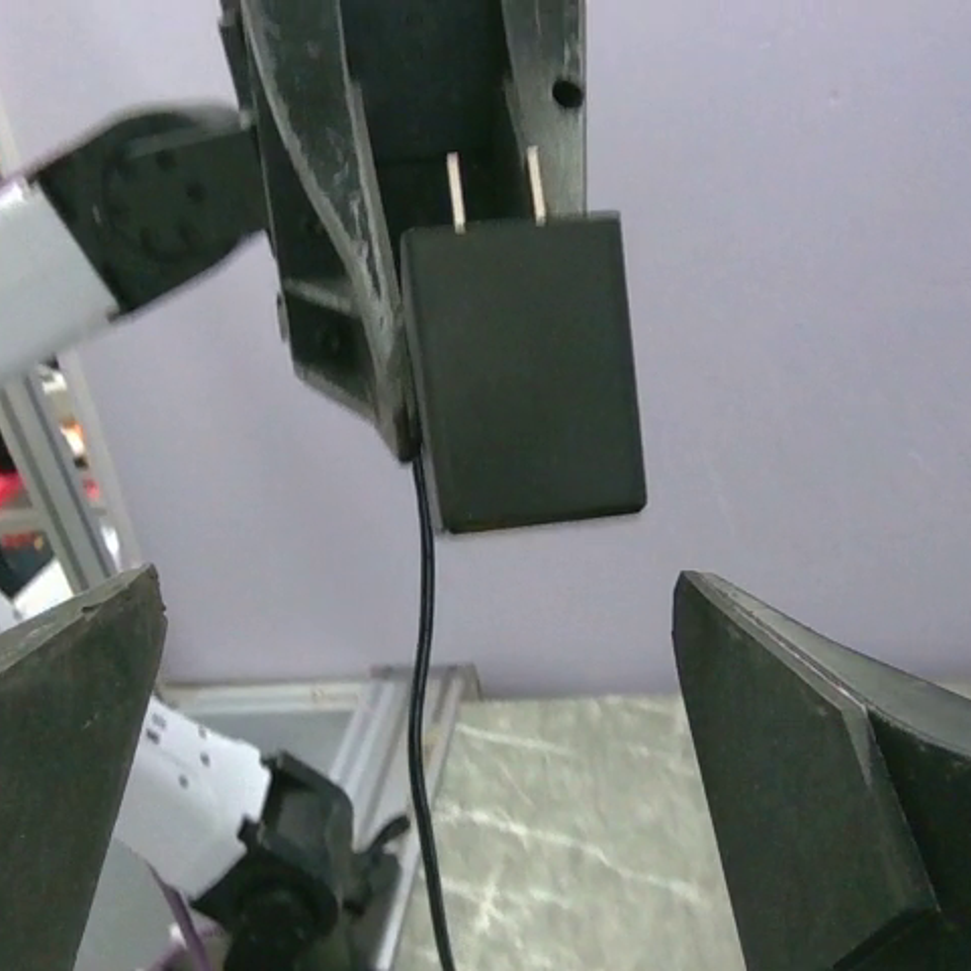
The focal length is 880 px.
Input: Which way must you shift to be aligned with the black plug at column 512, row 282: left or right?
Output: Right.
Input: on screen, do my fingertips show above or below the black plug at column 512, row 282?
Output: Below.
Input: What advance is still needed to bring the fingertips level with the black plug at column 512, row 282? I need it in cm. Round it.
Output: Approx. 2 cm.
